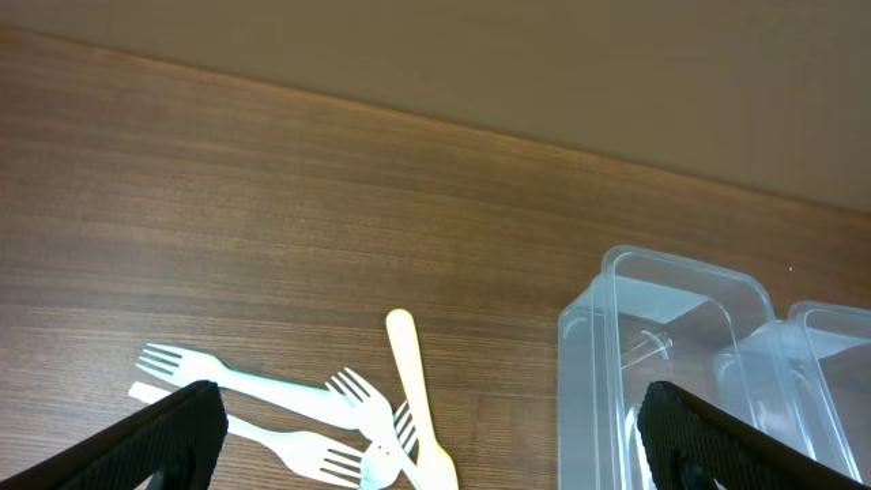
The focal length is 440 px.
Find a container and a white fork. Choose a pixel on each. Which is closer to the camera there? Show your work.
Container: pixel (670, 320), depth ≈ 38.8 cm
White fork: pixel (185, 366), depth ≈ 30.6 cm
Compare the depths: 30.6 < 38.8
Closer to the camera: white fork
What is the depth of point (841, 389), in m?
0.42
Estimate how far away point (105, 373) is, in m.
0.30
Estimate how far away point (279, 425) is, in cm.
30.5
